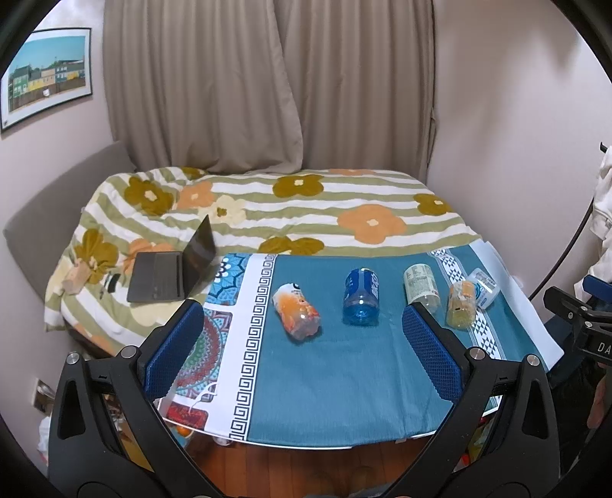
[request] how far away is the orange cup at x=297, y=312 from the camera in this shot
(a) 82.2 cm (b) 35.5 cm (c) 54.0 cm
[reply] (b) 35.5 cm
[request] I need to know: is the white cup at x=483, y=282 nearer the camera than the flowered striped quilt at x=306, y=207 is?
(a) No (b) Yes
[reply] (b) Yes
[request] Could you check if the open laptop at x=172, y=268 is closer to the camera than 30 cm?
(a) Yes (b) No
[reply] (b) No
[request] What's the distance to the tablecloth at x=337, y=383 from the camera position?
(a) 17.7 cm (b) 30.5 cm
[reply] (b) 30.5 cm
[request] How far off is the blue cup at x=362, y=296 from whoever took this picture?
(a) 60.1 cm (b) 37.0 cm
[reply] (b) 37.0 cm
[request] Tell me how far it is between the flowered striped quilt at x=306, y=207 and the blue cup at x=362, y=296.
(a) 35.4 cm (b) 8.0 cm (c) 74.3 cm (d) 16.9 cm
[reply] (c) 74.3 cm
